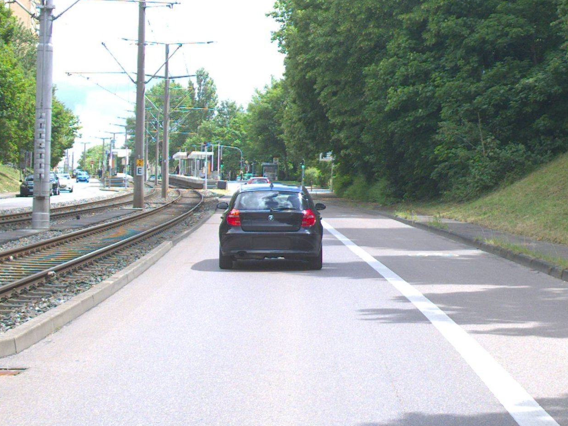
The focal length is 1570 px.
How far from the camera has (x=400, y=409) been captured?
10504 millimetres

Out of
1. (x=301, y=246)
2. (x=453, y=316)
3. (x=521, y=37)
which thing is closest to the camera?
(x=453, y=316)

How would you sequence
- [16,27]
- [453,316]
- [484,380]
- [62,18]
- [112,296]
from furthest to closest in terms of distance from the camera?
[16,27], [62,18], [112,296], [453,316], [484,380]

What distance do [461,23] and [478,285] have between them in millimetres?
39555

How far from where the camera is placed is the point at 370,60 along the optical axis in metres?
69.8

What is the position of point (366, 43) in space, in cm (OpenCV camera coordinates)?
(366, -748, 6935)

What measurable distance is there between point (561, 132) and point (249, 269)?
118ft

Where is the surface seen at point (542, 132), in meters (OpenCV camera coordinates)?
(9.74, -3.01, 58.77)

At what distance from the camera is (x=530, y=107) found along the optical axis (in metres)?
58.3

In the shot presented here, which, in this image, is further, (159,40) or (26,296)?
(159,40)

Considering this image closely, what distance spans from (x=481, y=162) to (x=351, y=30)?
1535 centimetres

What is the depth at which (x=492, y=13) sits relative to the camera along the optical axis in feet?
206

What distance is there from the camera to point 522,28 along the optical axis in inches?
2311

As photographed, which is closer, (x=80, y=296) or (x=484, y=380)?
(x=484, y=380)

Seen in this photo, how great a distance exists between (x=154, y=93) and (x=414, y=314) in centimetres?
5315

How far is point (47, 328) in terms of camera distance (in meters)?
14.4

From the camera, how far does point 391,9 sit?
219 ft

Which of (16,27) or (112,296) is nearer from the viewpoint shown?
(112,296)

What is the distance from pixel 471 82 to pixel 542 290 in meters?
39.4

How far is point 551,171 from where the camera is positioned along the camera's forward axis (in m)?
56.0

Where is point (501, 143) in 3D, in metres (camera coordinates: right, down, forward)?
(8.19, -2.60, 58.72)

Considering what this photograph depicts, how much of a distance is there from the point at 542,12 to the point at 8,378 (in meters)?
50.2

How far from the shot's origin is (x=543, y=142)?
58.9 meters
